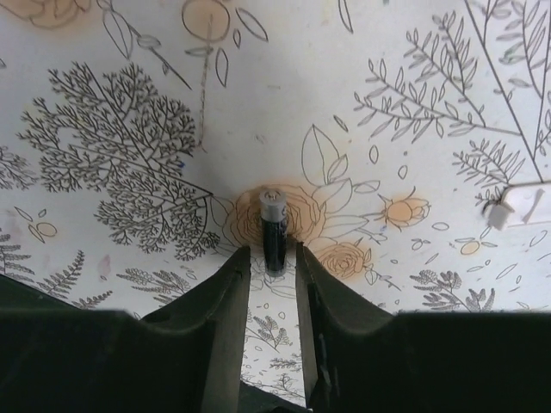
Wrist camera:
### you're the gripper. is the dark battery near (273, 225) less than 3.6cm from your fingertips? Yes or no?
yes

